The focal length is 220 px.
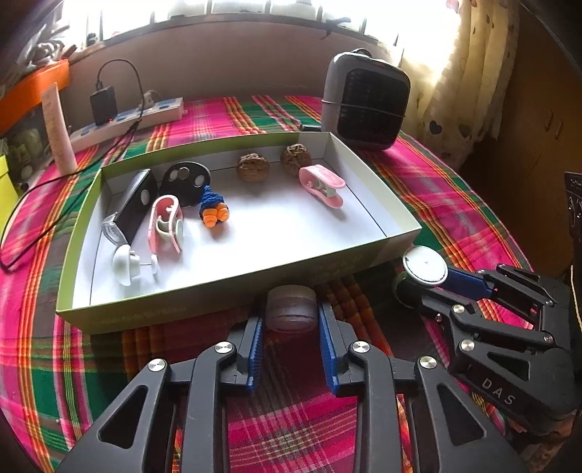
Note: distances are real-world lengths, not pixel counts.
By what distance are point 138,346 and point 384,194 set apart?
206 mm

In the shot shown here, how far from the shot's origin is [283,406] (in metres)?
0.095

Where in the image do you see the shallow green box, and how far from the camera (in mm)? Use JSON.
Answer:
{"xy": [181, 309], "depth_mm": 104}

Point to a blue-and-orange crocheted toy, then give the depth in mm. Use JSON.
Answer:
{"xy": [213, 207], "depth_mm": 154}

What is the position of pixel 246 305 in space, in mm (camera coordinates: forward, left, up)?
(126, 26, -34)

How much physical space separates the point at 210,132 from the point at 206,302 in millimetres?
254

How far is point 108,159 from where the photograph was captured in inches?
8.43

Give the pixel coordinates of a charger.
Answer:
(103, 106)

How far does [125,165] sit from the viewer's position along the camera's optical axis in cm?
15.3

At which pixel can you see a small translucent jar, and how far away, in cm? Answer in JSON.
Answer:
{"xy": [290, 309], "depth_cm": 10.2}

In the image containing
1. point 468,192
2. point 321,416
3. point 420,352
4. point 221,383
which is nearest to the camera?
point 221,383

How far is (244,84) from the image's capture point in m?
0.431

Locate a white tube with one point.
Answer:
(60, 134)

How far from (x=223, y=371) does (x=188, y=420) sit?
27 mm

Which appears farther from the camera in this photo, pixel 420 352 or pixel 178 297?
pixel 420 352

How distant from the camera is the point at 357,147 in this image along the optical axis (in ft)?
0.897

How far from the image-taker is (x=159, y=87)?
35.5 centimetres

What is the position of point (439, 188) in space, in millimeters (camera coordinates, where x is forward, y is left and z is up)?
(259, -210, 83)

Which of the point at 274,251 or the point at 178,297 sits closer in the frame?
the point at 178,297

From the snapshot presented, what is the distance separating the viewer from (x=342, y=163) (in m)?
0.212

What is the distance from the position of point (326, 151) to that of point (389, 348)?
0.203 meters

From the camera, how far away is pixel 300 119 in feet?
1.091
